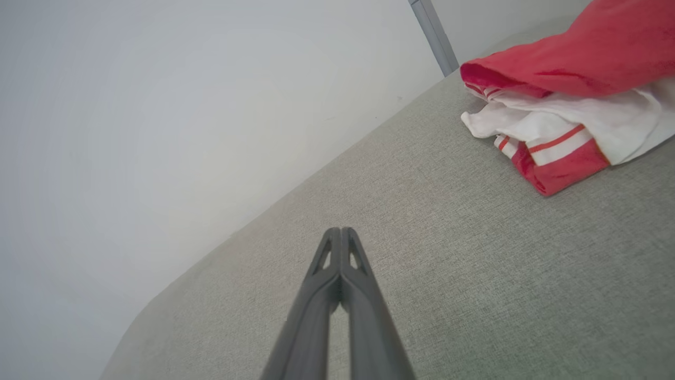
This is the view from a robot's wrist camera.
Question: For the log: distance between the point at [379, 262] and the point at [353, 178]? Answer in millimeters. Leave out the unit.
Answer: 139

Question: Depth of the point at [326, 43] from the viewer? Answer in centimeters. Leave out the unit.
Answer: 49.6

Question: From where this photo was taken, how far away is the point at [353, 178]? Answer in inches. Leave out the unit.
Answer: 13.2

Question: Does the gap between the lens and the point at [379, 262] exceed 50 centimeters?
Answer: No

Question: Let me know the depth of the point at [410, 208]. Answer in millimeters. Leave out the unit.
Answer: 238

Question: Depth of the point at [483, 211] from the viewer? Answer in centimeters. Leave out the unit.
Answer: 19.2

